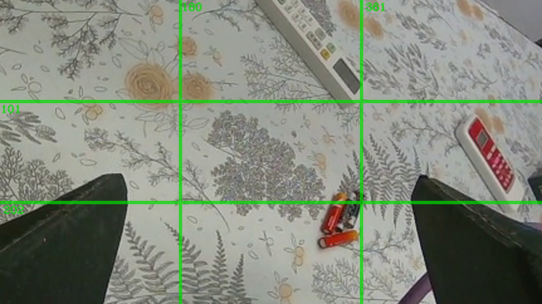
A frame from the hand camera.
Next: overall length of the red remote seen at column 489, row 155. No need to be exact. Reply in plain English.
13 centimeters end to end.
